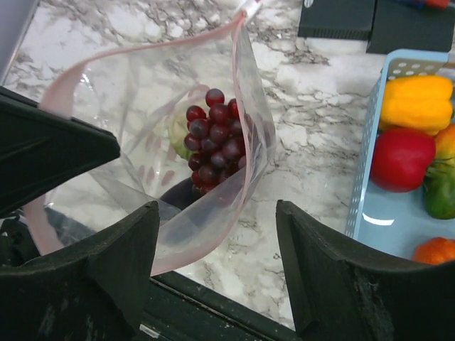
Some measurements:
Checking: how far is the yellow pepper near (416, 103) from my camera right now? 324 millimetres
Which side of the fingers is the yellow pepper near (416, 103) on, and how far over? right: 226 millimetres
